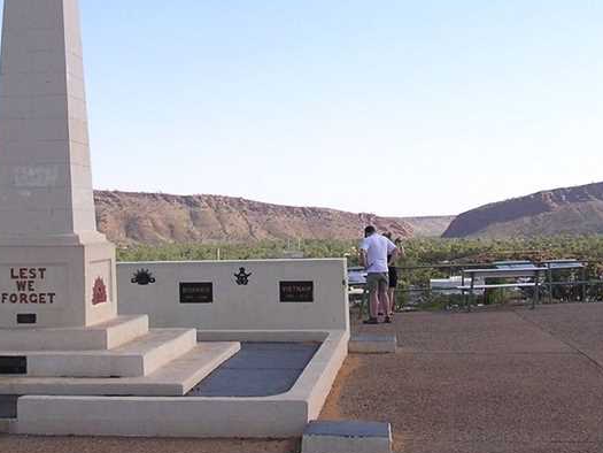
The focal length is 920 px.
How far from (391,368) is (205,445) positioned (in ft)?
14.2

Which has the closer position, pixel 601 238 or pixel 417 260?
pixel 417 260

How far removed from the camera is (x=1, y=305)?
10.0 metres

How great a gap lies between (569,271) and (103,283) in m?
18.2

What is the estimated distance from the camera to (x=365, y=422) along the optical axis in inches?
279

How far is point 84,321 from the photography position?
9.86m

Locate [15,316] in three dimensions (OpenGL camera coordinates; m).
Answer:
(-3.12, -0.99, -9.97)

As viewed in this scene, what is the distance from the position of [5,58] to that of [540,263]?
1376 cm

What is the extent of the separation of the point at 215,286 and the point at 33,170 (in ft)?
14.1

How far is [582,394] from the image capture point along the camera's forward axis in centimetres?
909

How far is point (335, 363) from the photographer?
35.2 feet

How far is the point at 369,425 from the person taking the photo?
6.96 meters

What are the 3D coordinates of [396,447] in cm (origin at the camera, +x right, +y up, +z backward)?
(71, -165, -704)

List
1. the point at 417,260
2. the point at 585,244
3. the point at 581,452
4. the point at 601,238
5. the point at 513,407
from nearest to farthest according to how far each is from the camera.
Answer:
the point at 581,452, the point at 513,407, the point at 417,260, the point at 585,244, the point at 601,238

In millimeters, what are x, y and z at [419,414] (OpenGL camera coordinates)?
(1029, -1639, -8254)

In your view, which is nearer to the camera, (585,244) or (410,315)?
(410,315)

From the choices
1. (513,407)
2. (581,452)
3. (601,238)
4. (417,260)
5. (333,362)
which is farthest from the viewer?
(601,238)

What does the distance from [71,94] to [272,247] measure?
6511 cm

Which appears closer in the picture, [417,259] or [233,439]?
[233,439]

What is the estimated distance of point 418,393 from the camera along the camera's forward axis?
930 cm

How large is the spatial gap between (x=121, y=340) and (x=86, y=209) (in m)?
1.62

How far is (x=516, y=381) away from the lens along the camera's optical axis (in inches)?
391

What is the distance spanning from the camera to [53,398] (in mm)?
7660
